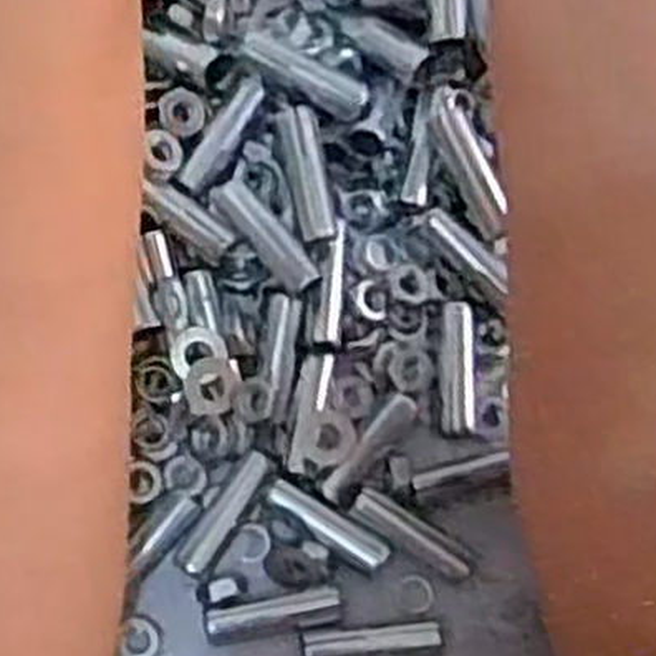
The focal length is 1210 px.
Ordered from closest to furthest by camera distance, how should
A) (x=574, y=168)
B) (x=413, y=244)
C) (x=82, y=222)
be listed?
1. (x=82, y=222)
2. (x=574, y=168)
3. (x=413, y=244)

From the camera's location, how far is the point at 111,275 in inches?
9.38

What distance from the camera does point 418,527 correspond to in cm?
34.9

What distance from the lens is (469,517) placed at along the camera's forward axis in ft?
1.176

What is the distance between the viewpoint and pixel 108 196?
0.224m

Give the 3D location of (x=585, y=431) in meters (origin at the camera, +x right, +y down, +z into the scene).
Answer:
(0.058, 0.024, 0.280)

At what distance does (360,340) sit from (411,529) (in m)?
0.059

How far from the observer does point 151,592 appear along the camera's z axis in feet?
1.111

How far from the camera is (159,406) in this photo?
35.1cm

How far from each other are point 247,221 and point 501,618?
136 millimetres

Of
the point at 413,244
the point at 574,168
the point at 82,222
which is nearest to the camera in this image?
the point at 82,222

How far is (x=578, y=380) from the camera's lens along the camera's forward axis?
277 mm

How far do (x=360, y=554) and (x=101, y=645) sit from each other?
8.9cm

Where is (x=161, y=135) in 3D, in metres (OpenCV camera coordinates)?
(-0.049, -0.056, 0.353)

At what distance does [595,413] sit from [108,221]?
11.9 centimetres

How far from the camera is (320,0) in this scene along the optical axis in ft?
1.209

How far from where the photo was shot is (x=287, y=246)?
1.142 feet

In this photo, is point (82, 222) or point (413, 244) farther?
point (413, 244)

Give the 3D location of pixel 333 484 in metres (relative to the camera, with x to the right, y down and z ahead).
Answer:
(0.002, 0.045, 0.348)

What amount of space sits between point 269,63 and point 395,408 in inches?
4.21
